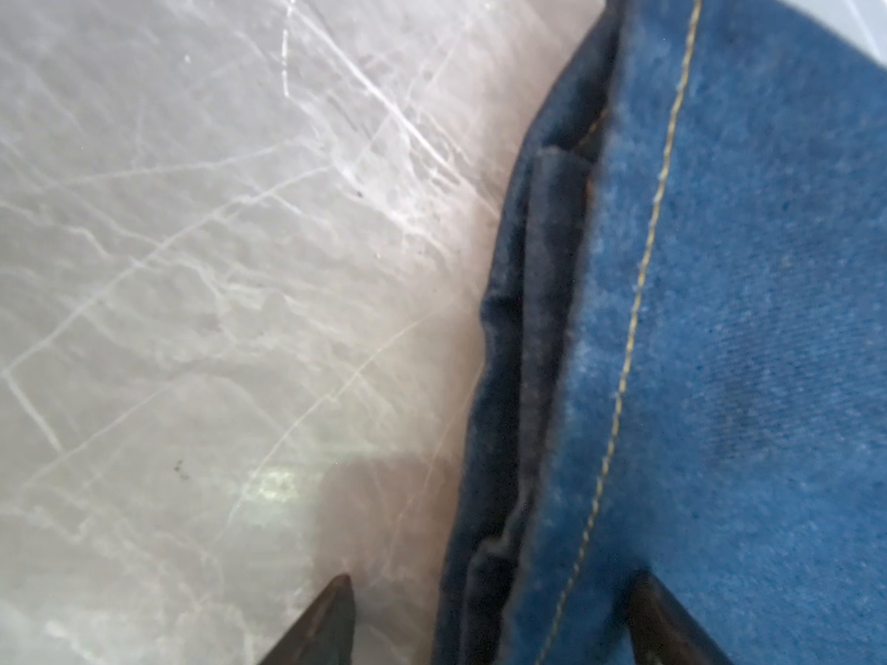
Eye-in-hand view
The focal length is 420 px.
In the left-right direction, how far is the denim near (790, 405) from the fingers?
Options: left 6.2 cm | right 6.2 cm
right 6.2 cm
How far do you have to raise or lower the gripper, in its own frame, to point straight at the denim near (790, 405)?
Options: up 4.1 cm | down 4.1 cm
up 4.1 cm
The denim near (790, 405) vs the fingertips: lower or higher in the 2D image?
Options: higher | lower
higher
